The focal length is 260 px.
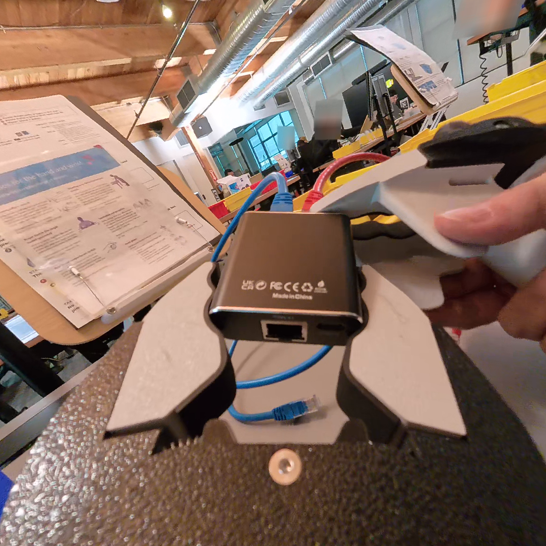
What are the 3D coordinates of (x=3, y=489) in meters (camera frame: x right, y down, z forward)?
(-0.268, 0.219, 0.266)

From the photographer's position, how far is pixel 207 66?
465.9cm

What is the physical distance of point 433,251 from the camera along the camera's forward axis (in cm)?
14.4

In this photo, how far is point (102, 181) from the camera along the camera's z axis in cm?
49.6

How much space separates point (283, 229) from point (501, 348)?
7.41 inches

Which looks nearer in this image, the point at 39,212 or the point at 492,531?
the point at 492,531

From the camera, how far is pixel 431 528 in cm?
3.8

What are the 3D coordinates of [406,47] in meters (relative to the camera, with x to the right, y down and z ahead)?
(0.555, -0.917, 1.098)

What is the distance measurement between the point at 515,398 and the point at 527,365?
0.095 ft

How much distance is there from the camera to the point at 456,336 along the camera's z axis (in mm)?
204

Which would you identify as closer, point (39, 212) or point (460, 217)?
point (460, 217)

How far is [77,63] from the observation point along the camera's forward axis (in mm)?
3694

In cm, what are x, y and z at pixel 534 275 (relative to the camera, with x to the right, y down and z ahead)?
(12.0, 0.2, 11.3)

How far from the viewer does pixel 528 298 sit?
0.11 meters

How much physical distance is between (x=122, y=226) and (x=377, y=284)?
18.80 inches

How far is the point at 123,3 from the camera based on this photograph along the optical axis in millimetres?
3672

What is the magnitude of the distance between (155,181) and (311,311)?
55.3 centimetres

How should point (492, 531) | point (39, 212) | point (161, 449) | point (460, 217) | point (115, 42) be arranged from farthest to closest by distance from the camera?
point (115, 42) > point (39, 212) > point (460, 217) > point (161, 449) > point (492, 531)

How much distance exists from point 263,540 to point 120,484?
0.03m

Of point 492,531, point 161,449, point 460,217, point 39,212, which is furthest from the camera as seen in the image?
point 39,212

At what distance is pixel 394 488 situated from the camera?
0.04 meters

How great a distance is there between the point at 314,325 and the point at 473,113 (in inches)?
36.00
